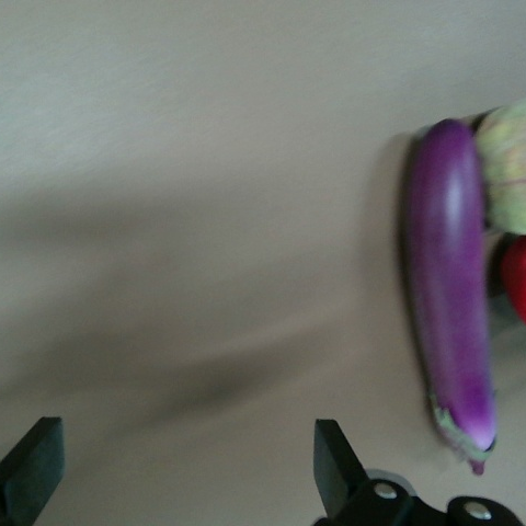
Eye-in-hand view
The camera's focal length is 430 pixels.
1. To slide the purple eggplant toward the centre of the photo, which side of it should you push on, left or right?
Right
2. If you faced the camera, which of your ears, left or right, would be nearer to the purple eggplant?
Left
